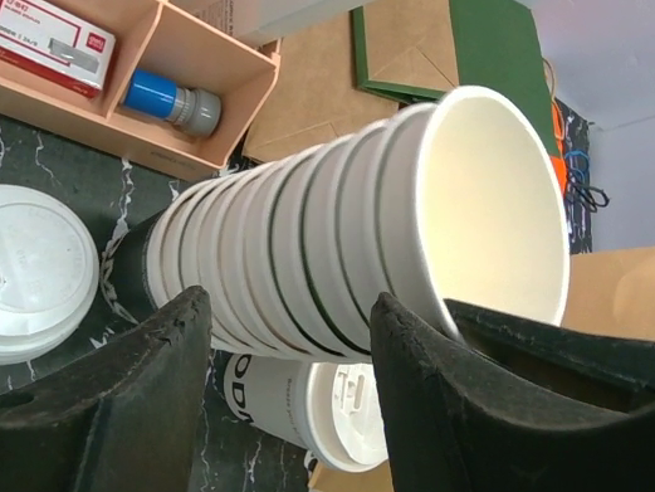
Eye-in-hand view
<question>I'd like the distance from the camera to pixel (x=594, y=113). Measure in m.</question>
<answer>0.884m</answer>
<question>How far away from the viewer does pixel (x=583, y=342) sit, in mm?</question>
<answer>132mm</answer>
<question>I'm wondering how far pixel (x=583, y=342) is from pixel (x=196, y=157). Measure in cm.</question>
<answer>27.4cm</answer>
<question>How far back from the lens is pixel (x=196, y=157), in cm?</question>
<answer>34.9cm</answer>
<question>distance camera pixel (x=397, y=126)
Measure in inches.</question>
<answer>6.3in</answer>
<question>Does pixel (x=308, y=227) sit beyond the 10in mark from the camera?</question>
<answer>no</answer>
